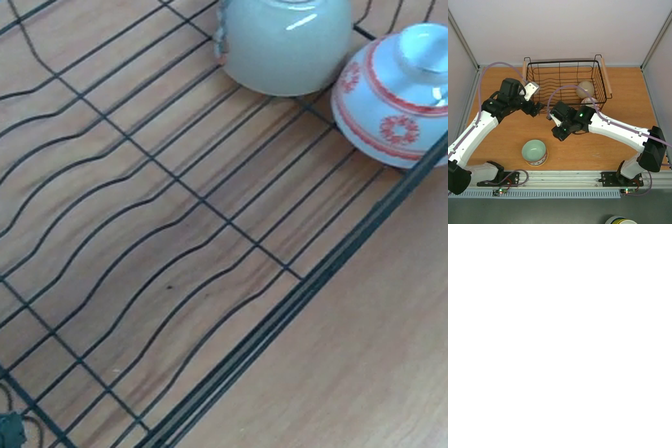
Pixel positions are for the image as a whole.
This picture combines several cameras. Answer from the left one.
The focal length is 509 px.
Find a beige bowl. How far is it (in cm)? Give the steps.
Position in the image: (284, 25)
Edge pixels: (217, 27), (353, 27)
Size in pixels = 353 - 217 = 136 px
True size: about 10.3 cm
Distance from the camera = focal length * true size / size in pixels = 509 * 10.3 / 136 = 38.5 cm
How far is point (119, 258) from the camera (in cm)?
34.1
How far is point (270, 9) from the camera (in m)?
0.36
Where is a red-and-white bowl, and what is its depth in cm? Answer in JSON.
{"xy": [407, 94], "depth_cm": 34.1}
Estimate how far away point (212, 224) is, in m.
0.38
